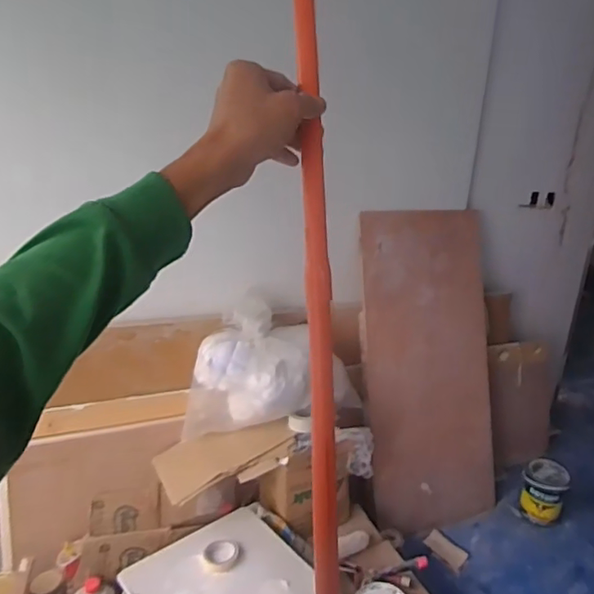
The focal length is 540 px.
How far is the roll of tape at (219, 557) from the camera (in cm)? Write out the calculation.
Edge pixels: (202, 554), (241, 554)
True size ≈ 10.9 cm
Apparent size = 241 − 202 = 39 px
Distance = focal length × true size ÷ apparent size = 540 × 10.9 ÷ 39 = 150.9 cm
